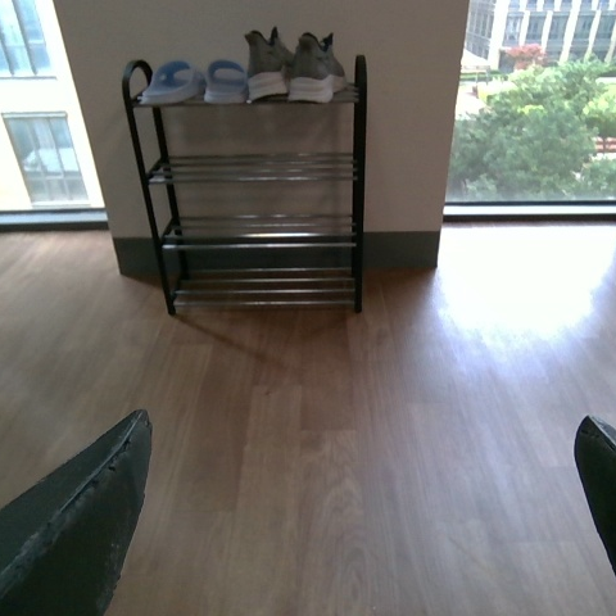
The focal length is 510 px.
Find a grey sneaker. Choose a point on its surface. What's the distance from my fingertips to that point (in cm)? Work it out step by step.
Where the fingertips would meet: pixel (362, 429), depth ~ 10.0 cm
Grey sneaker: pixel (268, 57), depth ~ 100.6 cm
Ahead = object depth - fingertip depth = 100.6 - 10.0 = 90.6 cm
Right of the fingertips ~ -11.4 cm
Down from the fingertips ~ -53.2 cm
Straight-line distance = sqrt(ahead**2 + right**2 + down**2) = sqrt(90.6**2 + (-11.4)**2 + (-53.2)**2) = 105.7 cm
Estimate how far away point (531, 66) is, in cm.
151.8
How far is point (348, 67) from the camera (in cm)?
114.7
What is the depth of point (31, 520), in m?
0.068
